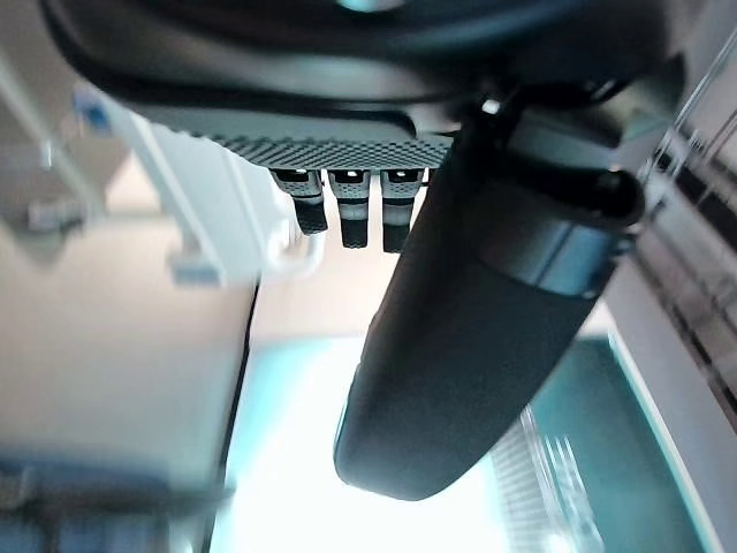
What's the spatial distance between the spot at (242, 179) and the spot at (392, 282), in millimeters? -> From the spot at (242, 179) to the spot at (392, 282) it is 419 millimeters.
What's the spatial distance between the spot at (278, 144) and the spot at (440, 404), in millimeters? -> From the spot at (278, 144) to the spot at (440, 404) it is 60 millimeters.
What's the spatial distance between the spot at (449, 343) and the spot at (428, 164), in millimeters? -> From the spot at (449, 343) to the spot at (428, 164) it is 44 millimeters.
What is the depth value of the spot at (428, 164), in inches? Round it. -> The distance between the lens and the spot at (428, 164) is 3 inches.
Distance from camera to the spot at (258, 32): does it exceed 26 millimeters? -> Yep.
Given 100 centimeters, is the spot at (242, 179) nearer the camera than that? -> Yep.
